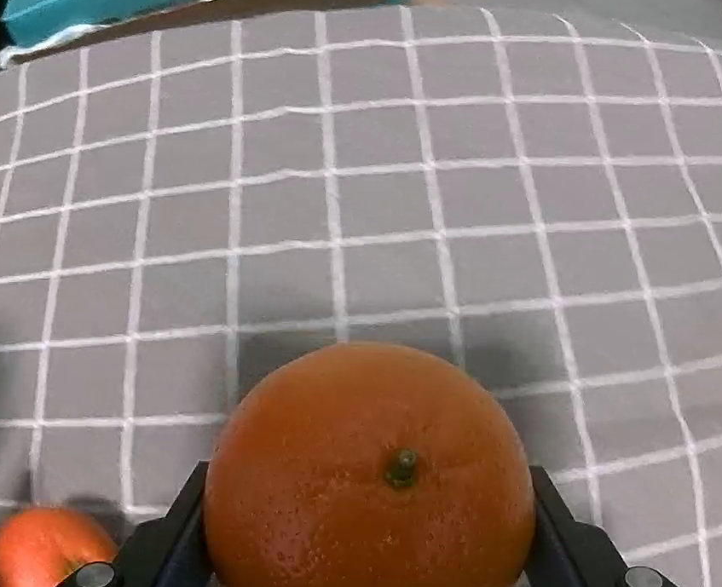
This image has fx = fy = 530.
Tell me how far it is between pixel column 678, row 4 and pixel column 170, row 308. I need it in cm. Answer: 128.4 cm
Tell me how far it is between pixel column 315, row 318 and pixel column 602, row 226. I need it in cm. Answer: 12.2 cm
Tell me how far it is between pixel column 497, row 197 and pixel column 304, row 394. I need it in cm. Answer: 14.6 cm
